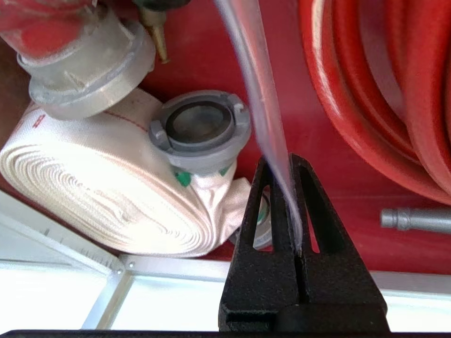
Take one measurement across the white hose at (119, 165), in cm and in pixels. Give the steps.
Real span ≈ 28.8 cm
Opposite edges: (30, 108), (228, 236)
Span in the image = √((228 - 30)² + (236 - 108)²) = 236 px
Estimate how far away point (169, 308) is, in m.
0.450
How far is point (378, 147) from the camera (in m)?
0.243
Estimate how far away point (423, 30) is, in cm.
13.9
